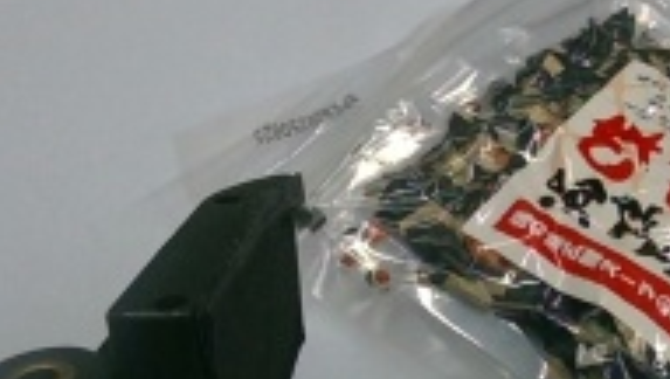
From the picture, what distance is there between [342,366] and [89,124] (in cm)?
11.8

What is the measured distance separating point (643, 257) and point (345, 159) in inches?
3.53

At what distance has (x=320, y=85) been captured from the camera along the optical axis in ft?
0.870

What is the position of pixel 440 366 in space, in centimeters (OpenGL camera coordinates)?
(2.7, -4.5, -19.1)

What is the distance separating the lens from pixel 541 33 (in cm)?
26.4

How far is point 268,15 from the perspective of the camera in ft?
0.957

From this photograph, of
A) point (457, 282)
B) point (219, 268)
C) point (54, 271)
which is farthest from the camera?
point (54, 271)

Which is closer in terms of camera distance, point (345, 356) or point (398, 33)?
point (345, 356)

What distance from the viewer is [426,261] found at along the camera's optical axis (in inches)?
7.86

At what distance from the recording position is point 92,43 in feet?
0.927

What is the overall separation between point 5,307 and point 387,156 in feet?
0.358

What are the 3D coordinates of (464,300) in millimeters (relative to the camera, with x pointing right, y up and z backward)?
(33, -28, -190)

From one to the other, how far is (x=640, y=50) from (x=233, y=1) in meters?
0.149

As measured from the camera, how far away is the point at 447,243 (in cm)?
20.3

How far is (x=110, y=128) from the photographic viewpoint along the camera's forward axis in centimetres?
25.4

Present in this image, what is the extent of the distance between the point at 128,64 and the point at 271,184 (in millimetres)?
183

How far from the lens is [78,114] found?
259 mm

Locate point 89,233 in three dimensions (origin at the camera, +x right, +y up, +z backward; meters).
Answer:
(-0.067, -0.013, -0.225)

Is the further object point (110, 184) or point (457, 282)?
point (110, 184)

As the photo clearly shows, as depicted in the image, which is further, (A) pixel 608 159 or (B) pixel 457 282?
(A) pixel 608 159

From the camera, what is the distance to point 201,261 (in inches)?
3.43

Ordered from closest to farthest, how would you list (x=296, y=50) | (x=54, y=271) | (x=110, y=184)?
(x=54, y=271) < (x=110, y=184) < (x=296, y=50)

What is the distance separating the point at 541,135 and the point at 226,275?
6.46 inches
